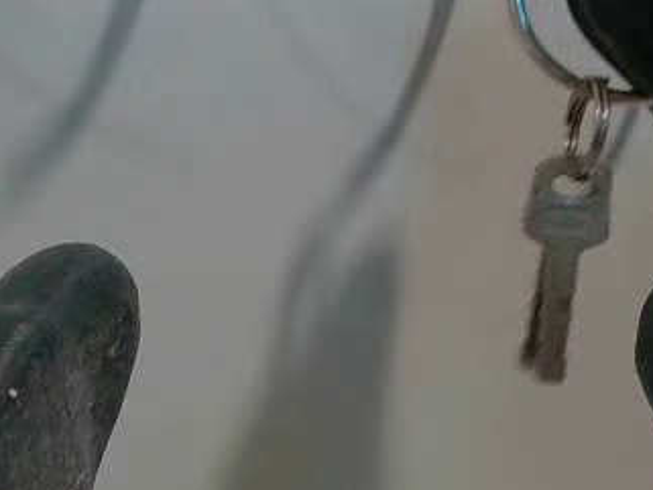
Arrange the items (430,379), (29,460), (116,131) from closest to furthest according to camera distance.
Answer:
(29,460), (116,131), (430,379)

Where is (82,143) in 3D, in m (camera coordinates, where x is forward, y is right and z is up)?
(0.144, -0.043, 0.018)

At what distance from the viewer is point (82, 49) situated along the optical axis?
0.140 m

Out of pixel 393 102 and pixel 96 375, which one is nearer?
pixel 96 375

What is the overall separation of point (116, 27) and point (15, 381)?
9.0 centimetres

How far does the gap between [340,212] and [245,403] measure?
0.143 feet

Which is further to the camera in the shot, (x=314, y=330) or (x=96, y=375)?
(x=314, y=330)

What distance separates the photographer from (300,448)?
178 millimetres

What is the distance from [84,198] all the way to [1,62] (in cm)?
2.7

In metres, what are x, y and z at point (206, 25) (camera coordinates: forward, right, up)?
(0.149, -0.022, 0.040)

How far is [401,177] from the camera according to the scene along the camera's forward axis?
0.574 feet

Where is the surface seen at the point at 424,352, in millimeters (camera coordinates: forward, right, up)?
(186, 22, -24)

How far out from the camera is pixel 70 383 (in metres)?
0.079

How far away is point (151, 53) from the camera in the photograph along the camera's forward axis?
14.5 cm

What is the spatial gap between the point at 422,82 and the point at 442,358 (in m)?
0.062

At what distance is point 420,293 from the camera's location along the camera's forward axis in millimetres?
183

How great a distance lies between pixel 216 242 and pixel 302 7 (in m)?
0.048

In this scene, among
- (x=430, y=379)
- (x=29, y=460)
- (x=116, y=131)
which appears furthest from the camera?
(x=430, y=379)

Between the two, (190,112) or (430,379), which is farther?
(430,379)

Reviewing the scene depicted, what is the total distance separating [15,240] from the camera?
142 millimetres

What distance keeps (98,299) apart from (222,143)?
7.3 cm

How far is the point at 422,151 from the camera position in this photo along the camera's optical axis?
0.576 feet

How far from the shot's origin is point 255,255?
0.164 m
